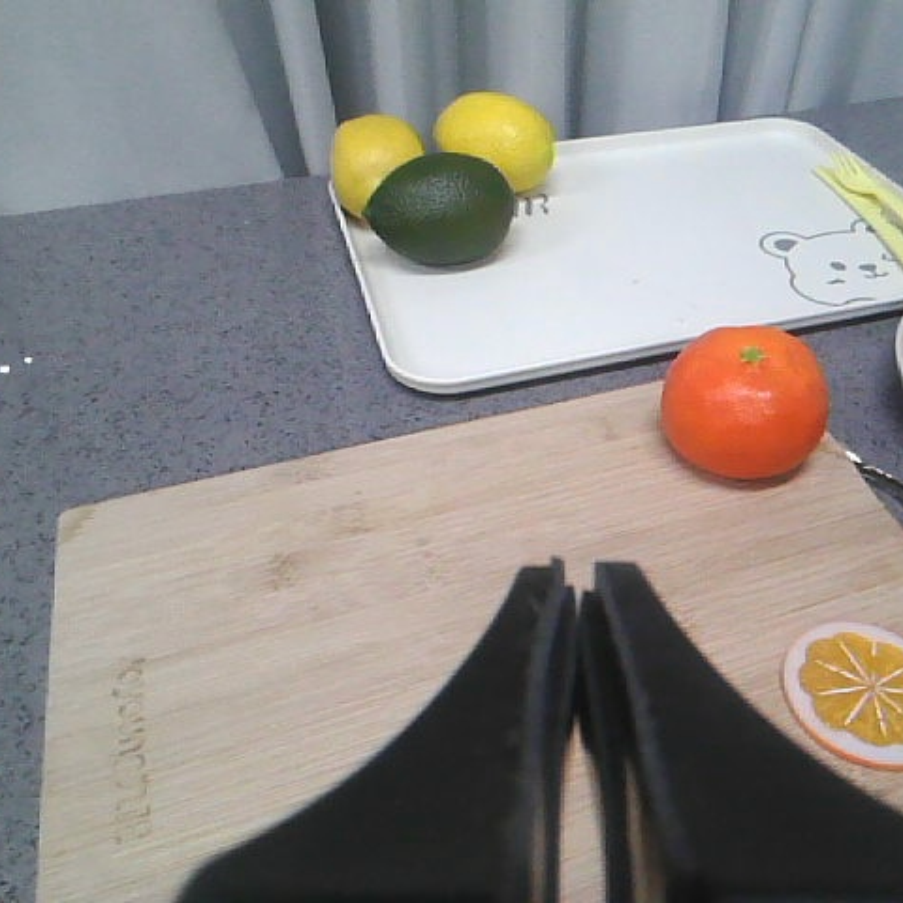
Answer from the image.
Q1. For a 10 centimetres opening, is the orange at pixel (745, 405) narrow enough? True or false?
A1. true

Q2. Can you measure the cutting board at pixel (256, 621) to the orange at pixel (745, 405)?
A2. Close to 20.3 centimetres.

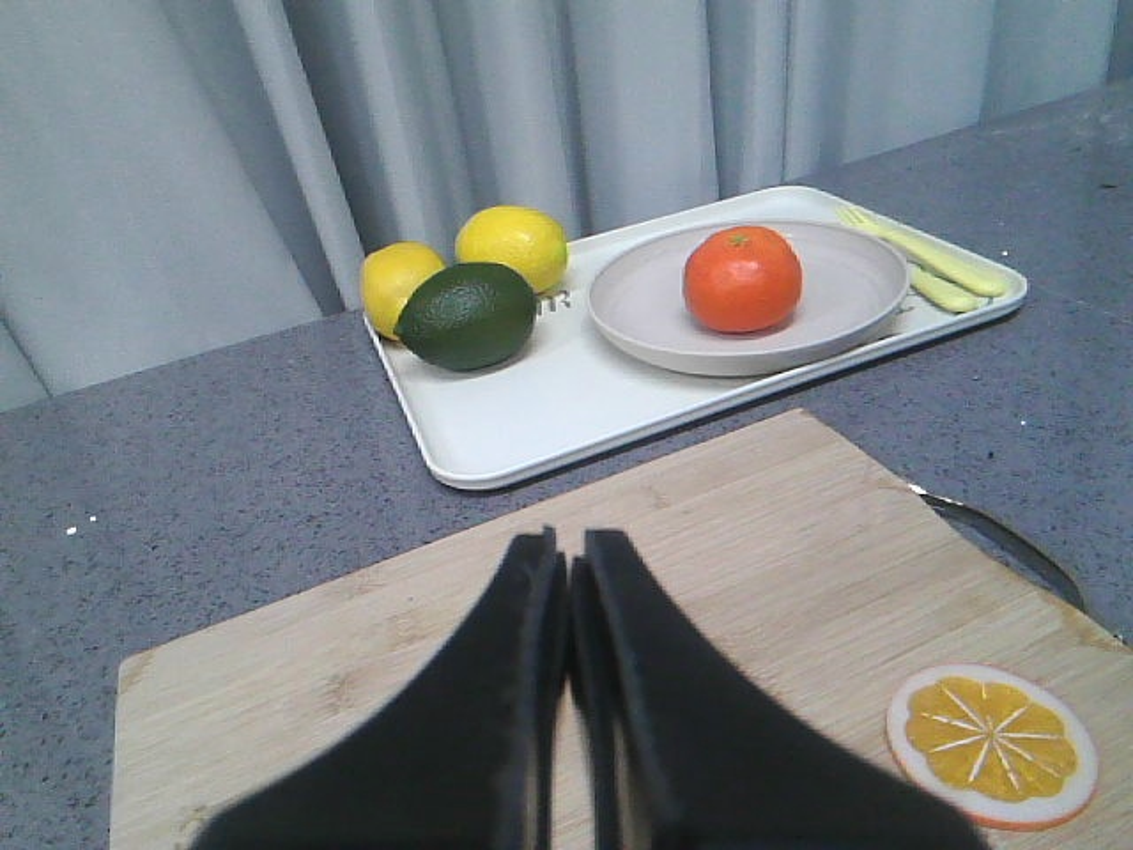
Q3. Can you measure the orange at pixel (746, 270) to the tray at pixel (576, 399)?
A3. Close to 12.2 centimetres.

